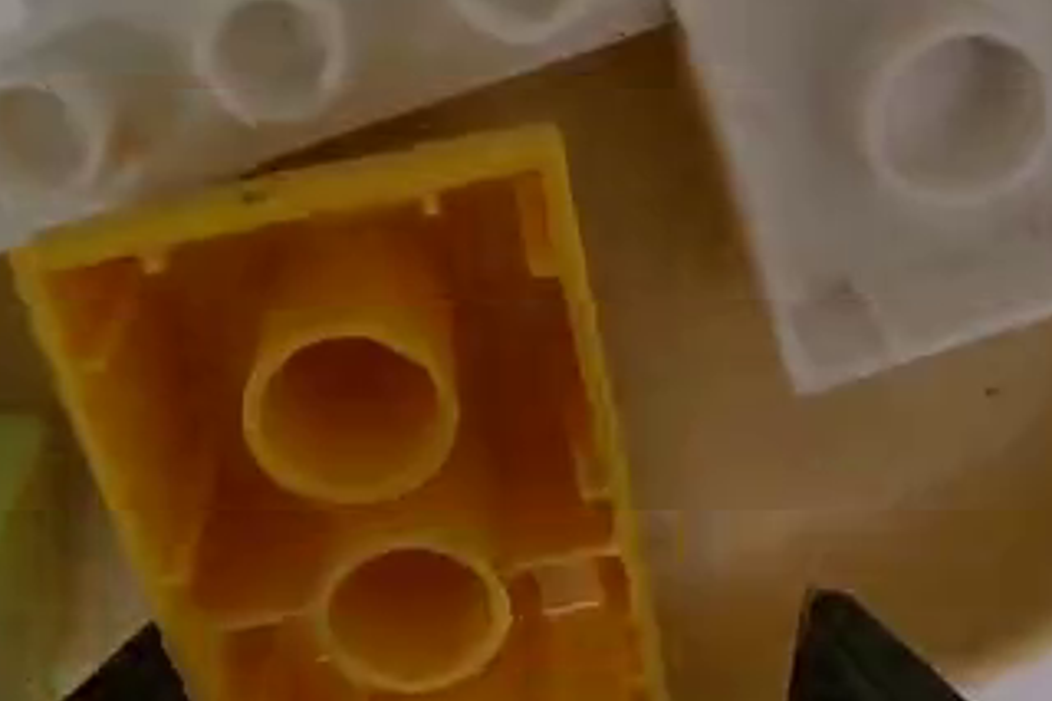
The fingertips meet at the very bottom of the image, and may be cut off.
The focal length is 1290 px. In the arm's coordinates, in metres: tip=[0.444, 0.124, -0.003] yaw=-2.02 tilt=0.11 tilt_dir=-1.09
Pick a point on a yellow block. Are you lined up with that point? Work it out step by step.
Yellow block: at (550, 689)
Spot straight below the gripper: (501, 672)
Error right in the image ~ 0.003 m
Error up in the image ~ 0.000 m
Image right, in the arm's axes = (cos(yaw), sin(yaw)) = (cos(-2.02), sin(-2.02)) = (-0.434, -0.901)
Image up, in the arm's axes = (-sin(yaw), cos(yaw)) = (0.901, -0.434)
Move = error right * image right + error up * image up = 0.003 * (-0.434, -0.901) + 0.000 * (0.901, -0.434) = (-0.001, -0.003) m
New position = tip + move = (0.444, 0.124) + (-0.001, -0.003) = (0.443, 0.121) m
Distance to move = sqrt((-0.001)**2 + (-0.003)**2) = 0.003 m
Lined up (within 0.02 m)? 0.003 < 0.02, so yes
